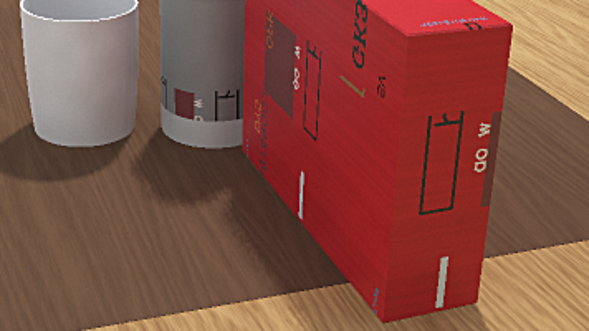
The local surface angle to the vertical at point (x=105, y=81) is 2°.
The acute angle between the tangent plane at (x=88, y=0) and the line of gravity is 0°.
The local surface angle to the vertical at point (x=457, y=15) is 90°.
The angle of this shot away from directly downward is 63°.
